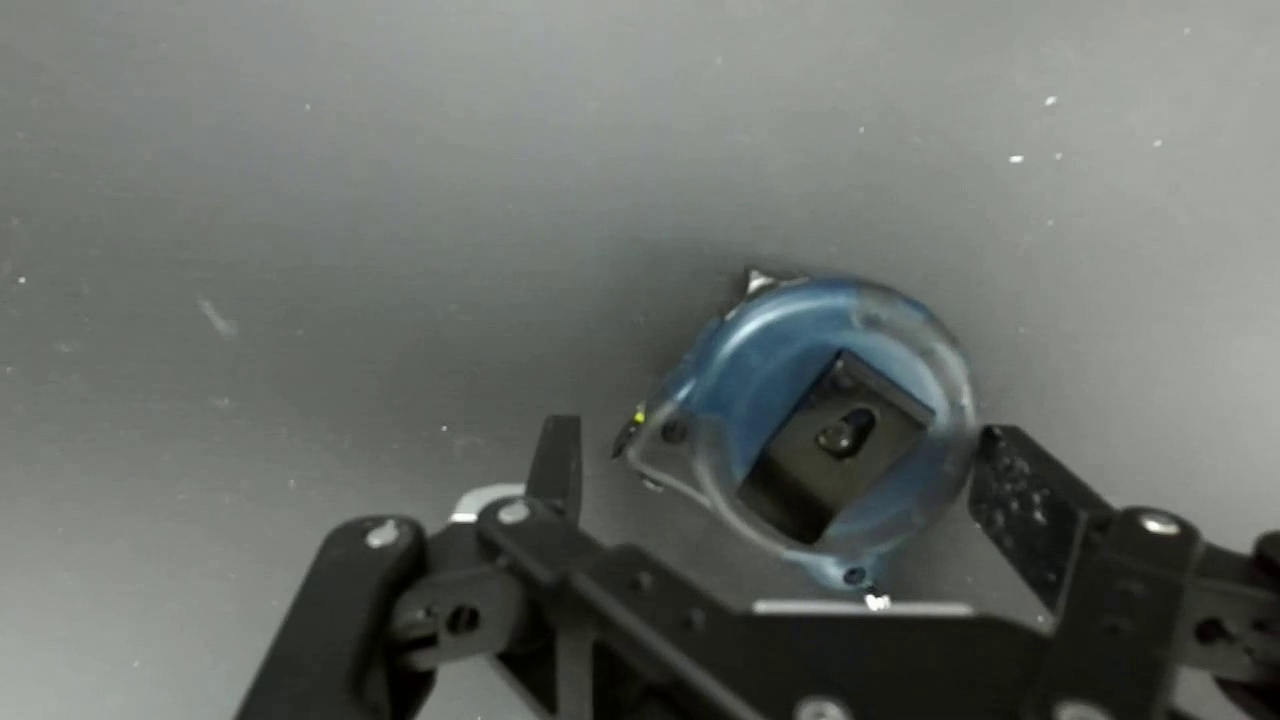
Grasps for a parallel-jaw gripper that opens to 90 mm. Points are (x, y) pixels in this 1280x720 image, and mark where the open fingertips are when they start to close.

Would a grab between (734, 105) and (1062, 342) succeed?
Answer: No

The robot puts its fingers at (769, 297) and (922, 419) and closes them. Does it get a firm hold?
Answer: No

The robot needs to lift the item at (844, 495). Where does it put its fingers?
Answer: [[610, 478], [981, 322]]

